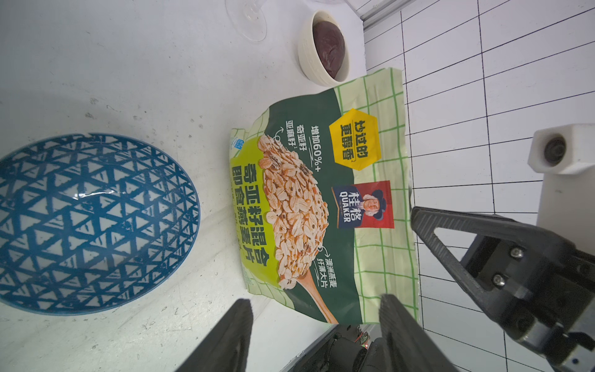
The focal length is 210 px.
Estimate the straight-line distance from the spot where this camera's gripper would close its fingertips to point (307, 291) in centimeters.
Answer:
12.5

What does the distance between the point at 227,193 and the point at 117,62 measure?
16.1 cm

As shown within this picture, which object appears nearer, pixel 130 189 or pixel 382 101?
pixel 382 101

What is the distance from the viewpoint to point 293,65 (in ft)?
1.24

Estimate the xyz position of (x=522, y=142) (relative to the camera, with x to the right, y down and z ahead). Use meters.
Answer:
(0.451, -0.084, 0.430)

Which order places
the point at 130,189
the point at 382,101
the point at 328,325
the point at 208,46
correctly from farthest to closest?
the point at 328,325 > the point at 208,46 > the point at 130,189 > the point at 382,101

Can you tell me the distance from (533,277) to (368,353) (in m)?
0.33

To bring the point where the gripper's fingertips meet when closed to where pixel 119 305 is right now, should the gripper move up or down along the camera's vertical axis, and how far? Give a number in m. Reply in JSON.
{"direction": "down", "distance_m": 0.032}

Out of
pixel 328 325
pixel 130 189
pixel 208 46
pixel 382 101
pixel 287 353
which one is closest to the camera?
pixel 382 101

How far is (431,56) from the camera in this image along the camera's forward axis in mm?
530

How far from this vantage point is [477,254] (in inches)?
6.11

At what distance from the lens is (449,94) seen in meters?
0.51

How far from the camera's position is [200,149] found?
0.824 feet

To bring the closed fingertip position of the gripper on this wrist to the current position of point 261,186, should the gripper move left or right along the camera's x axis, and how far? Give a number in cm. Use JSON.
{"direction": "left", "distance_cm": 4.4}

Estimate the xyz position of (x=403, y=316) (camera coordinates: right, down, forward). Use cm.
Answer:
(3.7, 4.5, 7.7)

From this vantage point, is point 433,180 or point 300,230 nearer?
point 300,230

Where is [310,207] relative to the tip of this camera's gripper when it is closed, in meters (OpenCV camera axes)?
(0.006, -0.030, 0.106)

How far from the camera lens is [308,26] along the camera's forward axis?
0.33 m

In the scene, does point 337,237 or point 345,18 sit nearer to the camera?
point 337,237

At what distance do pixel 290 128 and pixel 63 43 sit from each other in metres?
0.20

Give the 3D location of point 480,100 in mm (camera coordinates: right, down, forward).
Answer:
(399, -181, 472)

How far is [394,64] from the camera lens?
589 millimetres

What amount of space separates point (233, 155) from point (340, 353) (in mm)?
367

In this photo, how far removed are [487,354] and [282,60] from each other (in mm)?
736

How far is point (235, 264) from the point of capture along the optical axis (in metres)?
0.28

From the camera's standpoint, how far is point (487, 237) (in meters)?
0.15

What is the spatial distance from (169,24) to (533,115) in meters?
0.64
